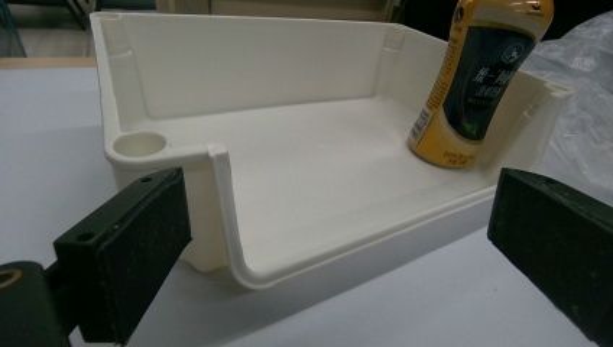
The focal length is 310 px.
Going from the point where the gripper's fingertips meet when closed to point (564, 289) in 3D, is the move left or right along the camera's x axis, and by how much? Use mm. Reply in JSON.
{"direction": "right", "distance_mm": 50}

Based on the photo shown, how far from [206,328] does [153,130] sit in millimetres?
173

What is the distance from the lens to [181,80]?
10.35 inches

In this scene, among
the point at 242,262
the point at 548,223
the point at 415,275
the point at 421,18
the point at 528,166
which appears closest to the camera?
the point at 548,223

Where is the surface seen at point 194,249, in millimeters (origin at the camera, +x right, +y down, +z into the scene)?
(-49, 33, 136)

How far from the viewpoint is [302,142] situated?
0.275 meters

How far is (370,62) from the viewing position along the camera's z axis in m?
0.351

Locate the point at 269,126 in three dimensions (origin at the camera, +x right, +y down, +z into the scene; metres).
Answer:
(-0.034, -0.043, 0.288)

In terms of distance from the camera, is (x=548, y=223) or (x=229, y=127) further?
(x=229, y=127)

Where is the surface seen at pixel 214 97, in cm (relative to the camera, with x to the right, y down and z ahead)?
(-8.3, -6.9, 28.5)

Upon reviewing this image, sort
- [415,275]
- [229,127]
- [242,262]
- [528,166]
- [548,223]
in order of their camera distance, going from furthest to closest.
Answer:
[229,127] → [528,166] → [415,275] → [242,262] → [548,223]

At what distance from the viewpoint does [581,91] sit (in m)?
0.297

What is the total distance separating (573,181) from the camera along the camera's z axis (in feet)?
0.907

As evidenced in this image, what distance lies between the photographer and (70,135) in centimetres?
25.0

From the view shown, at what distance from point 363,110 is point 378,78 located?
54 mm

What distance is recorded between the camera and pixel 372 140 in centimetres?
29.0

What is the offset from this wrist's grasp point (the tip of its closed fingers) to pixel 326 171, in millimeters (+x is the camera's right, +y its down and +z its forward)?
(6, -9, 133)

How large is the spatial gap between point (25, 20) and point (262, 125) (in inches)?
130.74

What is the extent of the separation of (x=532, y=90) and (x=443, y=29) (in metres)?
1.425

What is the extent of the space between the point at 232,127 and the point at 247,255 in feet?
0.452

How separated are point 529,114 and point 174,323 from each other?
0.272 m

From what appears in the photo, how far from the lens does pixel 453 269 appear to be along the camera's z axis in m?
0.184

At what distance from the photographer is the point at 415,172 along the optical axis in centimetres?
25.8

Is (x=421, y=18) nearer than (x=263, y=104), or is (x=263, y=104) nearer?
(x=263, y=104)

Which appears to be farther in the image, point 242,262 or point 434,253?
point 434,253

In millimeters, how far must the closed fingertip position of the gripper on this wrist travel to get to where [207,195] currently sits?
46

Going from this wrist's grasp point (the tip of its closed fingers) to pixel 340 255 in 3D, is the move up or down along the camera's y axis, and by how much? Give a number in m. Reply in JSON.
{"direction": "down", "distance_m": 0.031}
